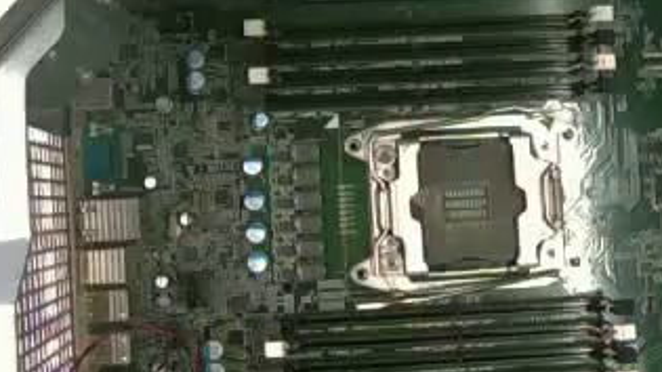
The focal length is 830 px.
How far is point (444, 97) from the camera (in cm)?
36.1
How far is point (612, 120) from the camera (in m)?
0.364
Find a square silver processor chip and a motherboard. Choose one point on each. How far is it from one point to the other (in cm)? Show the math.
Square silver processor chip: pixel (467, 190), depth: about 35.9 cm
Motherboard: pixel (387, 230), depth: about 35.6 cm
Gap across the image: about 3.9 cm
Depth gap = 35.9 - 35.6 = 0.3 cm
Straight-line distance = sqrt(gap across the image^2 + depth gap^2) = sqrt(3.9^2 + 0.3^2) = 3.9 cm
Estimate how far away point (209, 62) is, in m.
0.360
